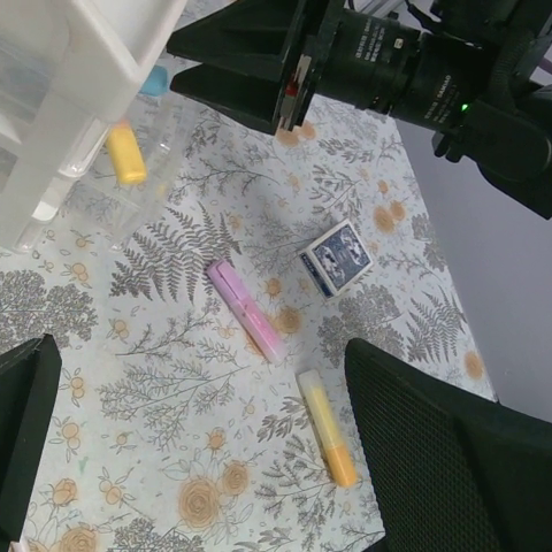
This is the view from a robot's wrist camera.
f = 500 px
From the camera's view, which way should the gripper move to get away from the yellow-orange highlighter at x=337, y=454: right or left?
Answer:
left
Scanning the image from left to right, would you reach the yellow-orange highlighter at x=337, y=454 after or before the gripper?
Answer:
after
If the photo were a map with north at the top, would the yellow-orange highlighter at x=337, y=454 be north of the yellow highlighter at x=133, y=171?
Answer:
no
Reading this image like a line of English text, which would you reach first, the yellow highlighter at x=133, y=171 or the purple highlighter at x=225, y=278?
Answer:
the yellow highlighter
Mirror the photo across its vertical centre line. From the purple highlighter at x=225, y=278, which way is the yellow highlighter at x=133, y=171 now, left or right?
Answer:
right
